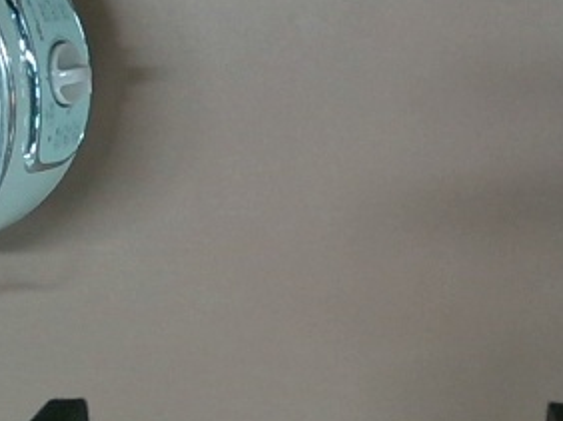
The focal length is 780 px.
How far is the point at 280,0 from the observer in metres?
0.549

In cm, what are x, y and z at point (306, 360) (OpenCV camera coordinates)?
(2.1, 11.8, 62.4)

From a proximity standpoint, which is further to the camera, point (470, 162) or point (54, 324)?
point (54, 324)

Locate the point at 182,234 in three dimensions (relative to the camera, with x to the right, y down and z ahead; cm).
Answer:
(-7.4, 1.7, 60.8)

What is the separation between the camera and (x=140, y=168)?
59.7cm

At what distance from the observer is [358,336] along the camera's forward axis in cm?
61.3

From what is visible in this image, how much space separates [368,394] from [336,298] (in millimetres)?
85

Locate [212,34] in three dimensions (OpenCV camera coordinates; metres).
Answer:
(-0.049, -0.128, 0.562)

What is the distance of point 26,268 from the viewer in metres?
0.631

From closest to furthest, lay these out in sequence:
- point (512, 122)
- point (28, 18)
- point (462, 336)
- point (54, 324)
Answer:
point (28, 18), point (512, 122), point (462, 336), point (54, 324)

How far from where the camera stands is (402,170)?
57.2 cm

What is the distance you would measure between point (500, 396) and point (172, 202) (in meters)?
0.299

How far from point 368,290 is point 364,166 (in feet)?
0.322

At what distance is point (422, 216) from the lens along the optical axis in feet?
1.902

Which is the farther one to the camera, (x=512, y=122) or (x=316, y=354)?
(x=316, y=354)

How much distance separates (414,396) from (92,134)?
0.322 m

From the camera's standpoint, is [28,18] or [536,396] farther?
[536,396]

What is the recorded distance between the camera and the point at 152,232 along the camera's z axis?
61.0 cm

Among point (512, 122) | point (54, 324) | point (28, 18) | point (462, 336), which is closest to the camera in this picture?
point (28, 18)

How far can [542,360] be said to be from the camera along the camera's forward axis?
1.967ft

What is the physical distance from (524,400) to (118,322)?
0.327 metres

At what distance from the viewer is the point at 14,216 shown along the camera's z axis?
532mm

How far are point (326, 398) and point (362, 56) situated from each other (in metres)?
0.273
